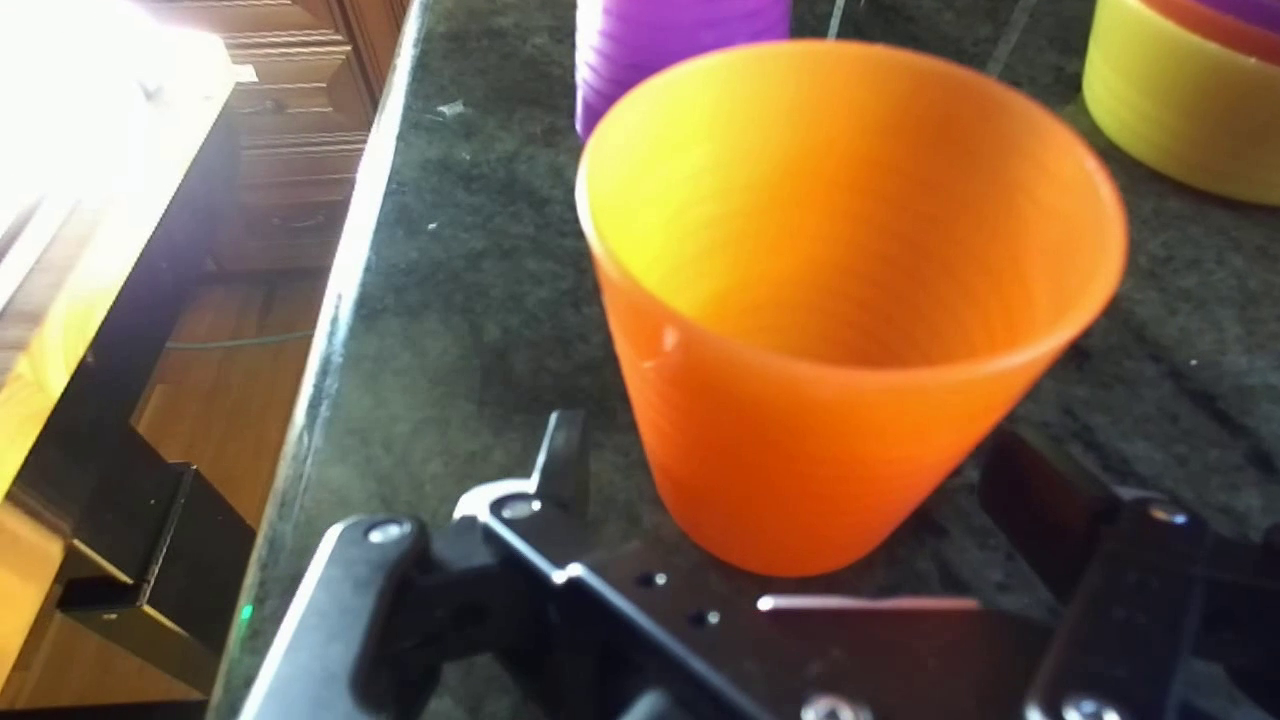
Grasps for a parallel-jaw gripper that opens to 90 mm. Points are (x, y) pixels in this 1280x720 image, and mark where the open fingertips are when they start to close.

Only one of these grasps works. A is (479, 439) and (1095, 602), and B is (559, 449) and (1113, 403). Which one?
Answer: B

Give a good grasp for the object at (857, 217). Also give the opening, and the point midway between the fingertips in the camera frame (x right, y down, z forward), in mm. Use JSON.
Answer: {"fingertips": [[569, 262], [1083, 371]], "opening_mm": 90, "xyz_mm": [29, -9, 129]}

